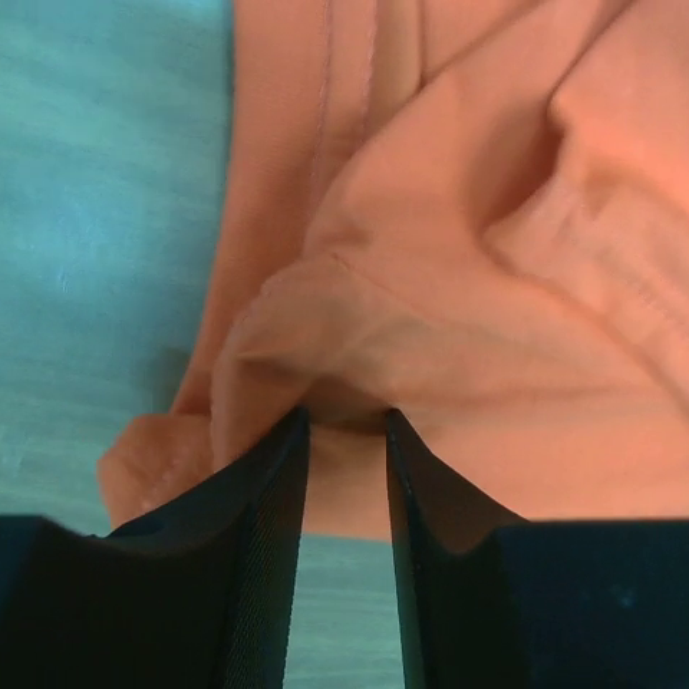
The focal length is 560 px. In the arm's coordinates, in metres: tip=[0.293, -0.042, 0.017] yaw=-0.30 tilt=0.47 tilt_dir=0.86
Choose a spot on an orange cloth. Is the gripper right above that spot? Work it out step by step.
Orange cloth: at (521, 223)
Going straight down, the gripper lands at: (342, 419)
Error right in the image ≈ 0.046 m
Error up in the image ≈ 0.050 m
Image right, in the arm's axes = (cos(yaw), sin(yaw)) = (cos(-0.30), sin(-0.30)) = (0.955, -0.296)
Image up, in the arm's axes = (-sin(yaw), cos(yaw)) = (0.296, 0.955)
Move = error right × image right + error up × image up = 0.046 × (0.955, -0.296) + 0.050 × (0.296, 0.955) = (0.059, 0.034) m
Goal = tip + move = (0.293, -0.042) + (0.059, 0.034) = (0.352, -0.008) m
Distance to move = √(0.059² + 0.034²) = 0.068 m
Lined up (within 0.02 m)? 0.068 ≥ 0.02, so no
